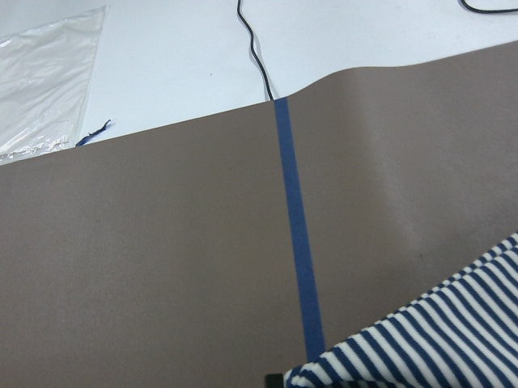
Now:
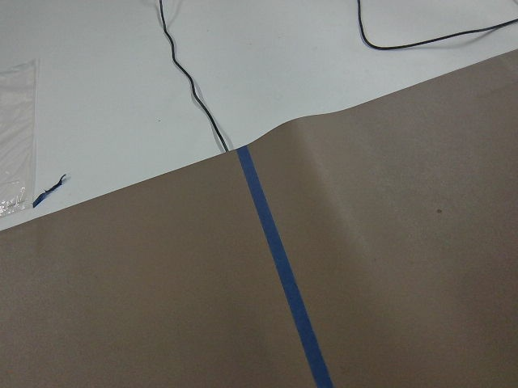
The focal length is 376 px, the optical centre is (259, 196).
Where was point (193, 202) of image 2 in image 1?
[214, 152]
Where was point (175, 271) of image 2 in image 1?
[178, 225]
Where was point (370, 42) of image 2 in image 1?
[468, 4]
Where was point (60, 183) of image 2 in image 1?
[104, 128]
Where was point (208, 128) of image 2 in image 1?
[259, 84]
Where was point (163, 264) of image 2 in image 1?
[167, 216]
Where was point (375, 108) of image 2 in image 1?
[456, 65]
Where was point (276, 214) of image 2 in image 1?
[305, 178]
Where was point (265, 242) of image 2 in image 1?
[285, 208]
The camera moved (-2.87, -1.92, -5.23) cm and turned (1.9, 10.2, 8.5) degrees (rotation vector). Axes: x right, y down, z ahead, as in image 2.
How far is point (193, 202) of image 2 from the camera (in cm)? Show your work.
In image 1: (214, 152)
Lens distortion: small
With the camera's turn undone = (214, 152) rotated by (-1.9, -10.2, -8.5) degrees = (139, 176)
Shift in x = 139 - 193 = -54 px
Pixels from centre = 139 - 259 = -120 px
Depth = (focal length * move right - pixels from centre * move ahead) / shift = (376 * (-2.87) - (-120) * (-5.23)) / (-54) = (-1079.12 - 627.6) / (-54) = -1706.72 / (-54) = 31.6 cm
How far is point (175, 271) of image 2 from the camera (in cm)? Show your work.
In image 1: (178, 225)
Lens distortion: small
With the camera's turn undone = (178, 225) rotated by (-1.9, -10.2, -8.5) degrees = (111, 257)
Shift in x = 111 - 175 = -64 px
Pixels from centre = 111 - 259 = -148 px
Depth = (focal length * move right - pixels from centre * move ahead) / shift = (376 * (-2.87) - (-148) * (-5.23)) / (-64) = (-1079.12 - 774.04) / (-64) = -1853.16 / (-64) = 29.0 cm
